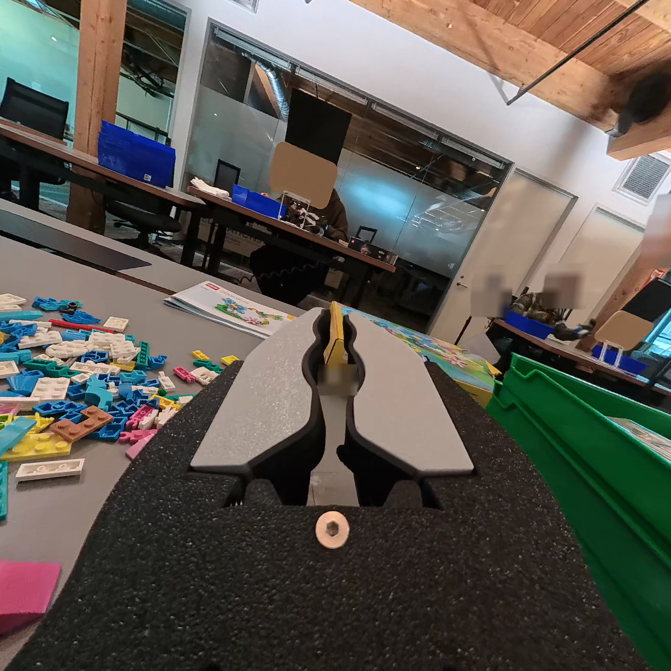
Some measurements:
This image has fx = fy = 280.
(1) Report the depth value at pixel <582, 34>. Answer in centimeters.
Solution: Roughly 273.3 centimeters.
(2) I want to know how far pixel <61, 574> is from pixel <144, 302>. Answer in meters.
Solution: Roughly 0.311 meters.
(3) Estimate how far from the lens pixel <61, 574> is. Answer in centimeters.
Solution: Roughly 11.5 centimeters.
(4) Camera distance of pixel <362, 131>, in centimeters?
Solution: Roughly 336.3 centimeters.
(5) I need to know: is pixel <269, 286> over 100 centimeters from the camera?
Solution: Yes.
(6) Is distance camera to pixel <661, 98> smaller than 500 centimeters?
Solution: Yes.
